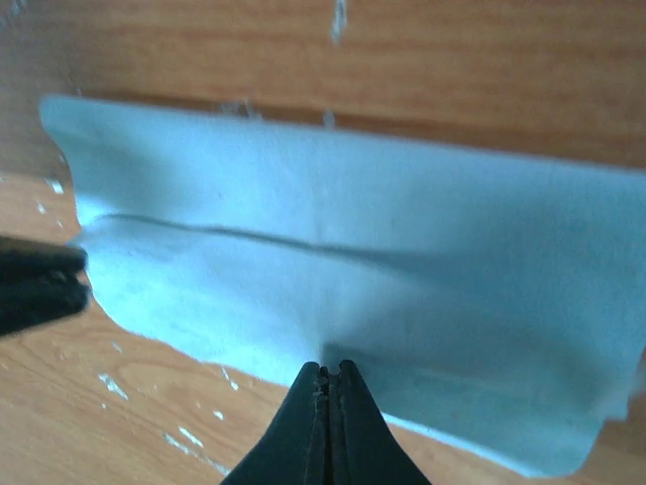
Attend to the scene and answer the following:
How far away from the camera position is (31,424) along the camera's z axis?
17.6 centimetres

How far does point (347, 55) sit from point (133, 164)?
0.06 m

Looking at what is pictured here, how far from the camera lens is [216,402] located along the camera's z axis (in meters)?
0.12

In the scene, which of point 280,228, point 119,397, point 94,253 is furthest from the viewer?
point 119,397

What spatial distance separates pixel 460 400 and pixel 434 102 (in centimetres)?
6.2

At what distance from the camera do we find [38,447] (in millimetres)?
181

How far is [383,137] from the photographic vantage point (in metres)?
0.07

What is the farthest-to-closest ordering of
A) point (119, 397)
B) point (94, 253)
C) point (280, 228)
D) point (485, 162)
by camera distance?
point (119, 397), point (94, 253), point (280, 228), point (485, 162)

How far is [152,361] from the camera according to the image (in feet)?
0.41

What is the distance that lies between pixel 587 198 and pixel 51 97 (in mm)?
117

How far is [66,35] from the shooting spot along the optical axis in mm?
94

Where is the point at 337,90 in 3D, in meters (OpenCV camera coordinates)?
(0.003, -0.028, 0.074)

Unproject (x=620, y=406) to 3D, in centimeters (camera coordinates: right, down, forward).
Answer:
(5.5, 3.1, 7.3)

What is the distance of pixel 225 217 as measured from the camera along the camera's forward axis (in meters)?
0.09

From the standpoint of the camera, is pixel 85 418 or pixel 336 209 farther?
pixel 85 418

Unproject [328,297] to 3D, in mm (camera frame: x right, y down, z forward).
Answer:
(1, 13, 88)

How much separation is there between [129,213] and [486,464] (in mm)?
106

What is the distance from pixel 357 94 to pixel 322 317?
0.05 m

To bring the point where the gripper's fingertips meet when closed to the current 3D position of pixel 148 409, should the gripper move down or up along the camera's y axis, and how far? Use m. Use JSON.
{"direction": "down", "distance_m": 0.026}

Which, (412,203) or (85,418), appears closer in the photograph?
(412,203)

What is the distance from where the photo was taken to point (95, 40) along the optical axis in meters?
0.09

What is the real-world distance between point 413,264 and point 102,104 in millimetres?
79

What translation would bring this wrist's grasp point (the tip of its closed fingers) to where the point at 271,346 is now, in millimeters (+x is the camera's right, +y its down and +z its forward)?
(-14, -6, 3)

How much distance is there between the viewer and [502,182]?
0.07 m

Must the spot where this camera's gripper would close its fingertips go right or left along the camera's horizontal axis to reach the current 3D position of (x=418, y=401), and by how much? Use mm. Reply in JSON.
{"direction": "right", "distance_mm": 20}

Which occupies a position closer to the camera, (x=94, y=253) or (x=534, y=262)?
(x=534, y=262)

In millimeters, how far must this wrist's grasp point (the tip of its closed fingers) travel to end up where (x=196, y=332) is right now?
40
